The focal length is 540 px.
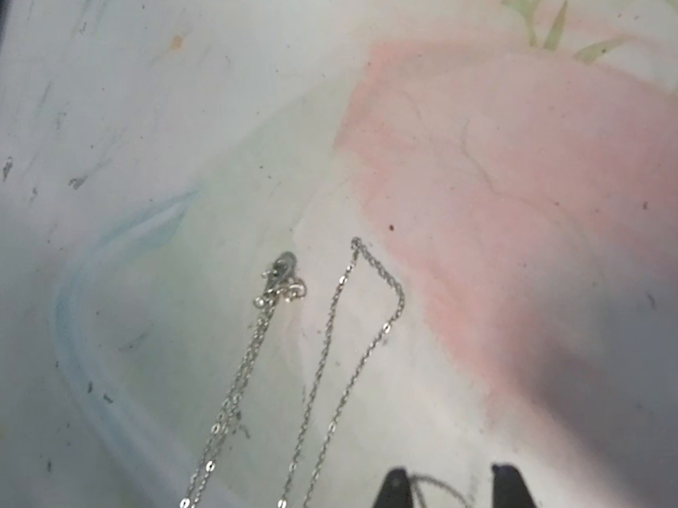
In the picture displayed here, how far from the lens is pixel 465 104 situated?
0.418ft

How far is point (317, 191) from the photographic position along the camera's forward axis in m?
0.15

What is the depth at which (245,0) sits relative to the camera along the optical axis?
169mm

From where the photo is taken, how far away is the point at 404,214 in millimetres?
136

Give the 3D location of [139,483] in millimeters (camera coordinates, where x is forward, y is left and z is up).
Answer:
(183, 56, -62)

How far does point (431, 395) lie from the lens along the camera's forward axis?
131 millimetres

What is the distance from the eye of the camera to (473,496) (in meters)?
0.12

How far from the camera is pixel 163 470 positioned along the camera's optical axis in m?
0.18

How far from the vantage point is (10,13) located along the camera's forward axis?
0.24 meters

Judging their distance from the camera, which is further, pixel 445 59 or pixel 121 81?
pixel 121 81

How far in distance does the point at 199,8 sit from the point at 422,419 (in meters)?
0.14

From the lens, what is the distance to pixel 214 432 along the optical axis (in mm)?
168

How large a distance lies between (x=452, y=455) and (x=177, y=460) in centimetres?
8.6

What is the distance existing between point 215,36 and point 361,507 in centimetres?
13.4

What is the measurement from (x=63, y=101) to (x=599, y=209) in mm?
192

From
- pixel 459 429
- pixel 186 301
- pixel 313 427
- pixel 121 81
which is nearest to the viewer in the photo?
pixel 459 429

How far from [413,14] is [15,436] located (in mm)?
189

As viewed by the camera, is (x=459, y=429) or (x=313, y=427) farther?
(x=313, y=427)

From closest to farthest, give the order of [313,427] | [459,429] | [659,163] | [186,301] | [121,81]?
[659,163]
[459,429]
[313,427]
[186,301]
[121,81]

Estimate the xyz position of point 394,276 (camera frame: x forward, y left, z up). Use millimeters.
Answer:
(137, -15, -5)

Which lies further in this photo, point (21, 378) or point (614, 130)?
point (21, 378)

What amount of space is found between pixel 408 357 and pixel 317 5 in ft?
0.31

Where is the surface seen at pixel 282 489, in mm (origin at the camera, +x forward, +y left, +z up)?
(154, 12, -56)
